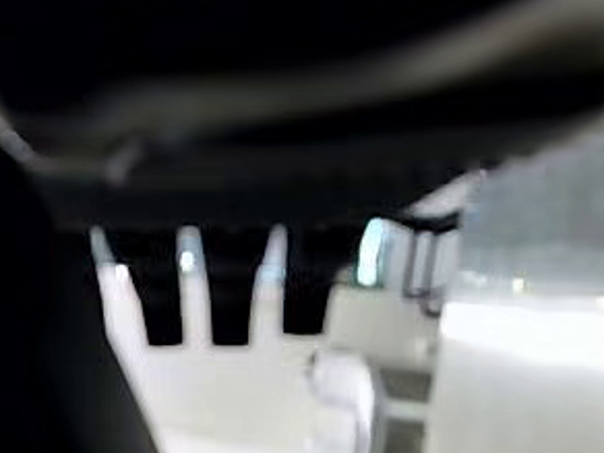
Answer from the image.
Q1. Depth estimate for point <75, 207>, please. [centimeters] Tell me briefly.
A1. Along the camera's viewing axis, point <75, 207> is 7.1 centimeters out.

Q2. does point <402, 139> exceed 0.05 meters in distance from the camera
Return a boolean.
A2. True

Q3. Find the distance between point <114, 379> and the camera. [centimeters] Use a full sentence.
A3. The estimated depth of point <114, 379> from the camera is 6.2 centimeters.

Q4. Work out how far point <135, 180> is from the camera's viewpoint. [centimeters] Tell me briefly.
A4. From the lens, point <135, 180> is about 6.7 centimeters away.

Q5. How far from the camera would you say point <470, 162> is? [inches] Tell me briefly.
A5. The distance between the lens and point <470, 162> is 2.8 inches.

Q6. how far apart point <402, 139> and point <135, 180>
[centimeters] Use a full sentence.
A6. The real-world distance between point <402, 139> and point <135, 180> is approximately 2.7 centimeters.

